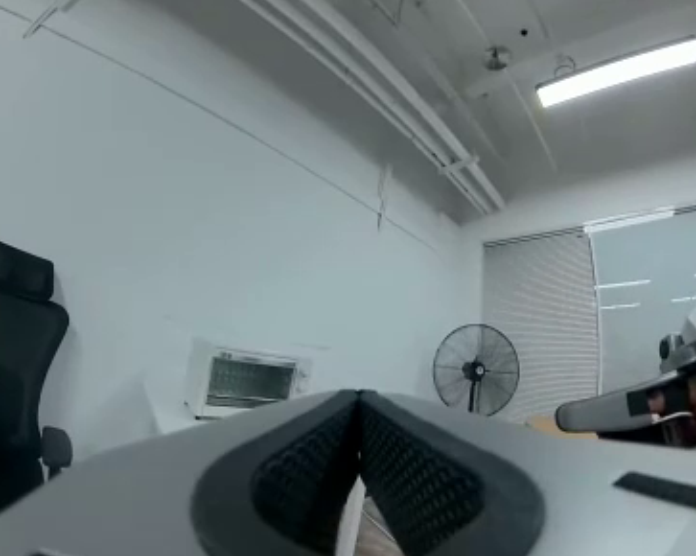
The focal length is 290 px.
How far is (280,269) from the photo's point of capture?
1.610 m

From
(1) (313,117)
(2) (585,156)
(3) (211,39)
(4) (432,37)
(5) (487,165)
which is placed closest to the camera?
(3) (211,39)

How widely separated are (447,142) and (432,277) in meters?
1.228

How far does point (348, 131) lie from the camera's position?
2091 millimetres

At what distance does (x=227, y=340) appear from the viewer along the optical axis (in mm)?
1371

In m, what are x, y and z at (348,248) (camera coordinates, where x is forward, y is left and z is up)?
(1.974, 0.000, 0.204)

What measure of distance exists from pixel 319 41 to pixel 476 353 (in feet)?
8.779

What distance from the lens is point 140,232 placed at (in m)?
1.120

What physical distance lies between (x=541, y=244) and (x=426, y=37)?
2.261 m

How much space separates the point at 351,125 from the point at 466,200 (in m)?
1.814

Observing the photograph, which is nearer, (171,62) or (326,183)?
(171,62)

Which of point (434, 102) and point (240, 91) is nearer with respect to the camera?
point (240, 91)

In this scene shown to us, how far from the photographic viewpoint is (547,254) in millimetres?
2441

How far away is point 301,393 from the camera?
1101 mm

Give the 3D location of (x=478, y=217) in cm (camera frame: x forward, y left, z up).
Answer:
(307.2, -148.8, 67.6)

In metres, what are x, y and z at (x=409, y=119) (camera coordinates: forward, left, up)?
(1.908, -0.450, 1.158)

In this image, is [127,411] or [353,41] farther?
[353,41]

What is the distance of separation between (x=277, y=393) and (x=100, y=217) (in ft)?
3.423

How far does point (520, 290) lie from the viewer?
255.8cm

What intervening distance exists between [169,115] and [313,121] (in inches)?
38.37

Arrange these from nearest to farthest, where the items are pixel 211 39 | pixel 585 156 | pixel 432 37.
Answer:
pixel 211 39
pixel 432 37
pixel 585 156

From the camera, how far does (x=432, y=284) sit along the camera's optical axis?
2.671 metres

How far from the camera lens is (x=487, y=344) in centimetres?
239.5
